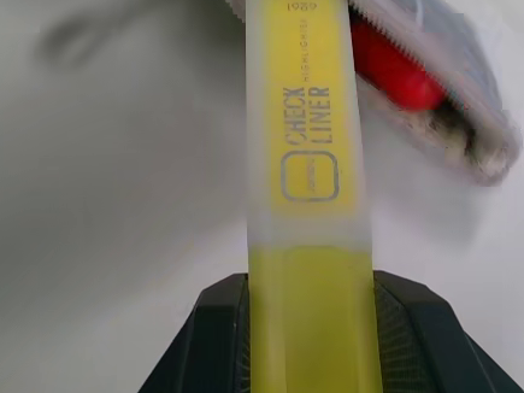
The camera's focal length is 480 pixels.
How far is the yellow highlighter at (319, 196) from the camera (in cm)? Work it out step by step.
Physical span ≈ 2.3 cm
Edge pixels: (249, 197), (363, 196)
Apparent span = √((363 − 249)² + (197 − 196)²) = 114 px
Distance = focal length × physical span ÷ apparent span = 480 × 2.3 ÷ 114 = 9.7 cm
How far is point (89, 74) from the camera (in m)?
0.172
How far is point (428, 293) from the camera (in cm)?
8.1
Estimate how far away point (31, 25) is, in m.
0.170
